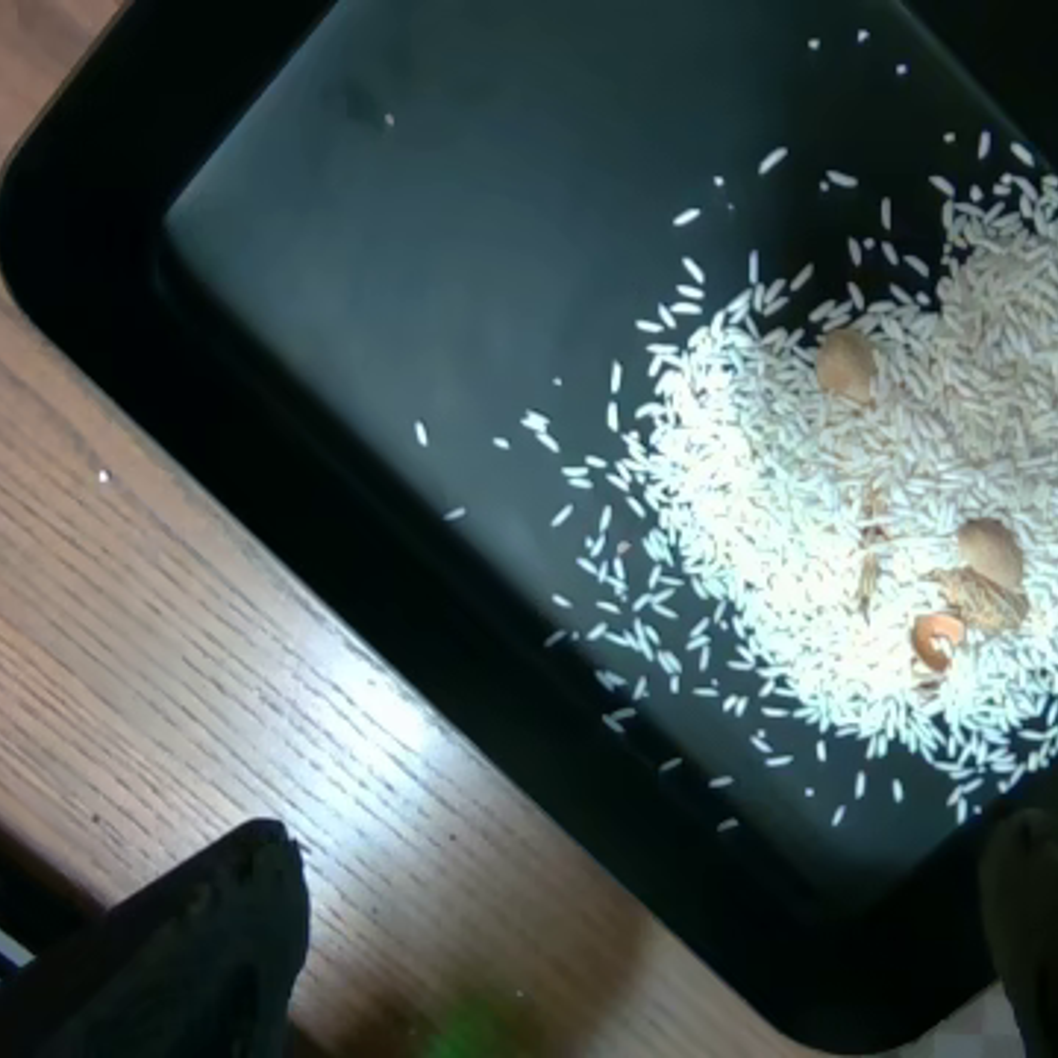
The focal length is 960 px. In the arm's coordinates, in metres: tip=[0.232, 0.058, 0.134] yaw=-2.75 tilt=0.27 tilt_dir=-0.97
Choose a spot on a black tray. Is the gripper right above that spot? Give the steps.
Black tray: at (330, 274)
Spot straight below the gripper: (665, 560)
Error right in the picture ≈ -0.082 m
Error up in the picture ≈ 0.067 m
Picture right, in the arm's axes = (cos(yaw), sin(yaw)) = (cos(-2.75), sin(-2.75)) = (-0.924, -0.382)
Picture up, in the arm's axes = (-sin(yaw), cos(yaw)) = (0.382, -0.924)
Move = error right × picture right + error up × picture up = -0.082 × (-0.924, -0.382) + 0.067 × (0.382, -0.924) = (0.101, -0.031) m
Target = tip + move = (0.232, 0.058) + (0.101, -0.031) = (0.333, 0.027) m
Length of the move = √(0.101² + (-0.031)²) = 0.106 m
Lined up (within 0.02 m)? 0.106 ≥ 0.02, so no
